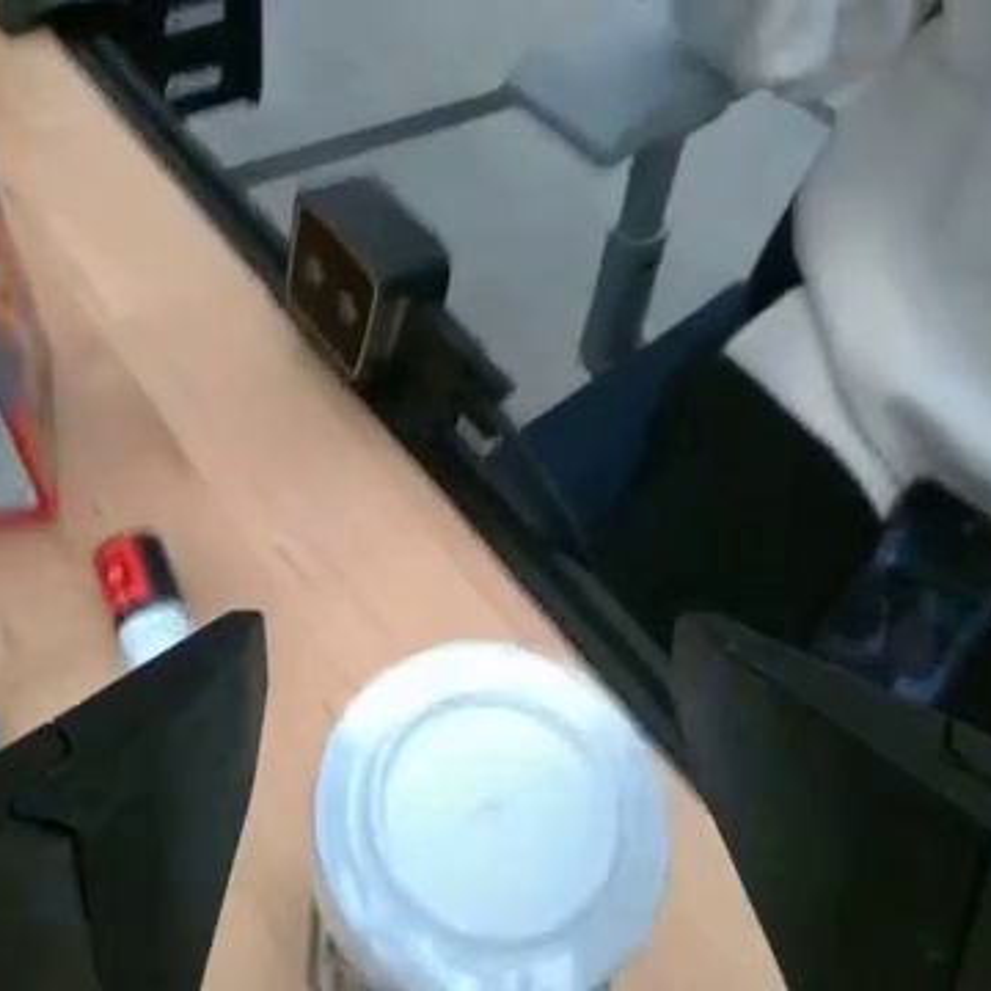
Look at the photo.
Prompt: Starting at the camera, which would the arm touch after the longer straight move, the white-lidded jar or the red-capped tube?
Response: The red-capped tube.

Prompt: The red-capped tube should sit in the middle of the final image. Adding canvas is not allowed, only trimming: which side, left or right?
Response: Right.

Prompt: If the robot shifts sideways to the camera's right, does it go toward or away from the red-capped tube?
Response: Away from.

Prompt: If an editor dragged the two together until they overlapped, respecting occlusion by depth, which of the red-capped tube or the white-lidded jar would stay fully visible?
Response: The white-lidded jar.

